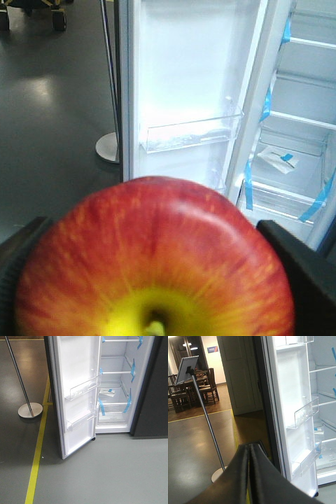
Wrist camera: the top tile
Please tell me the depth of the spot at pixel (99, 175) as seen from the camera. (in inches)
approx. 72 in
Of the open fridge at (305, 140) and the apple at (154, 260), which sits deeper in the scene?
the open fridge
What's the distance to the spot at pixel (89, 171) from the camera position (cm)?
approx. 184 cm
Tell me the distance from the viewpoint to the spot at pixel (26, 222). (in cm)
approx. 149 cm
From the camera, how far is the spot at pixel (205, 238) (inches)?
approx. 3 in
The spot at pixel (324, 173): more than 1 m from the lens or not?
yes
